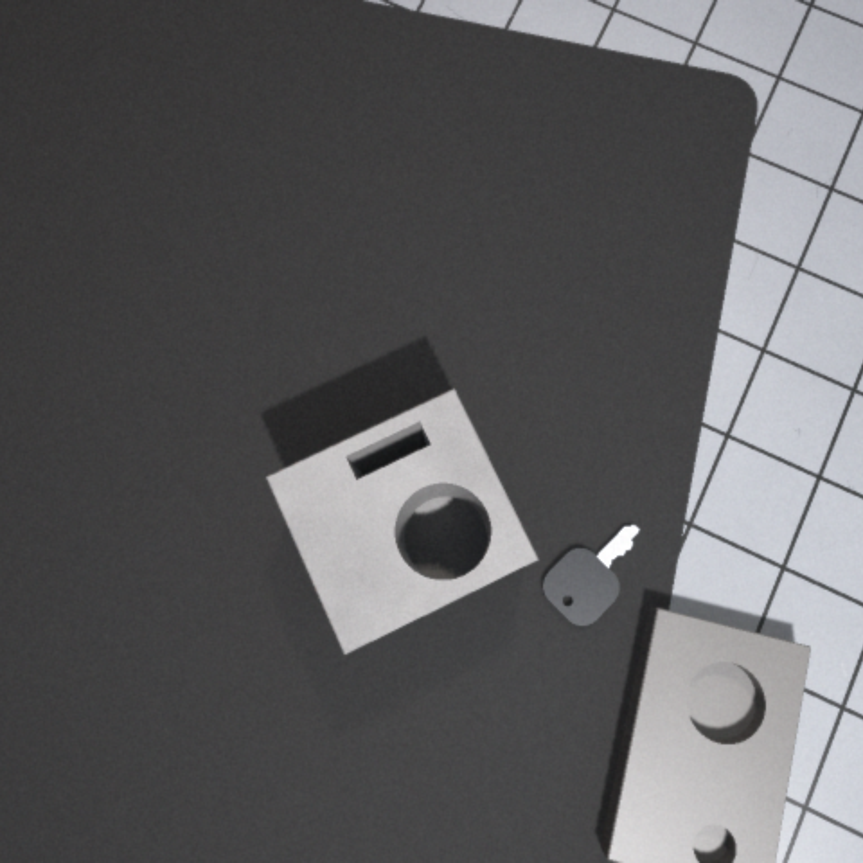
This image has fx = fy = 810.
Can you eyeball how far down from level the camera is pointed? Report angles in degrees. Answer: 79 deg
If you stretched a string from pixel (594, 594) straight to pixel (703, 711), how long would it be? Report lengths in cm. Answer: 5.7 cm
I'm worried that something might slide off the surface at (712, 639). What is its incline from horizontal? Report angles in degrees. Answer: 0 deg
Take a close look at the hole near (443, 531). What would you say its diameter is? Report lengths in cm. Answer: 3.1 cm
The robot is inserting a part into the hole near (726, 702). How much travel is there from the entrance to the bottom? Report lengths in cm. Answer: 0.9 cm
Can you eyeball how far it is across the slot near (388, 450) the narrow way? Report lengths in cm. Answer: 0.9 cm
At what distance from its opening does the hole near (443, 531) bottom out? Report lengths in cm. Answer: 4.5 cm
